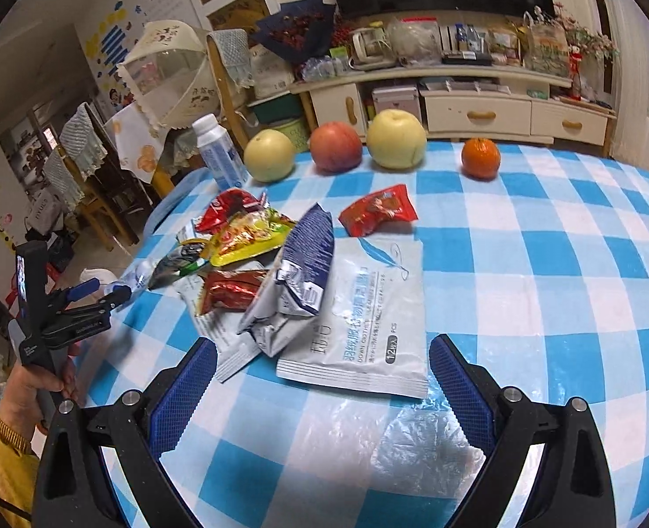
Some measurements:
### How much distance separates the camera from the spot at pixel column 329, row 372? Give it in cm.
From the viewpoint of this photo, the spot at pixel column 329, row 372 is 16.1 cm away.

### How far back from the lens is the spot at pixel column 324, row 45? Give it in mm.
From the viewpoint of this photo, the spot at pixel column 324, row 45 is 1057 mm away.

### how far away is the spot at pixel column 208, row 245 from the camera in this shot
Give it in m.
From the lens, the spot at pixel column 208, row 245 is about 0.242 m away.

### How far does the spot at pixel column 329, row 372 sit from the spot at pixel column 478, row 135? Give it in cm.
As the crow flies, the spot at pixel column 478, row 135 to the spot at pixel column 329, row 372 is 135.1 cm.

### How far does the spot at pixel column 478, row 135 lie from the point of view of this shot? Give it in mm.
The camera is separated from the spot at pixel column 478, row 135 by 1052 mm.

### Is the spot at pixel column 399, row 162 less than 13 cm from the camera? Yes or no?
no

